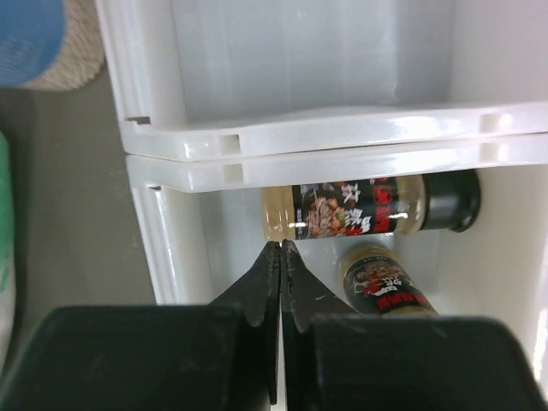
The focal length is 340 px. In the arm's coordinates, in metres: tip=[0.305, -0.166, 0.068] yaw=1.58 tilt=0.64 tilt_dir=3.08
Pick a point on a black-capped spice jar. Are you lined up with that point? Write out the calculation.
Black-capped spice jar: at (378, 286)
Spot straight below the gripper: (279, 237)
Gap right in the image ≈ 0.048 m
Gap up in the image ≈ -0.022 m
Image right, in the arm's axes = (cos(yaw), sin(yaw)) = (cos(1.58), sin(1.58)) = (-0.009, 1.000)
Image up, in the arm's axes = (-sin(yaw), cos(yaw)) = (-1.000, -0.009)
Move = gap right × image right + gap up × image up = 0.048 × (-0.009, 1.000) + (-0.022) × (-1.000, -0.009) = (0.022, 0.048) m
Goal = tip + move = (0.305, -0.166) + (0.022, 0.048) = (0.327, -0.118) m
Distance to move = √(0.022² + 0.048²) = 0.053 m
Lined up (within 0.02 m)? 0.053 ≥ 0.02, so no
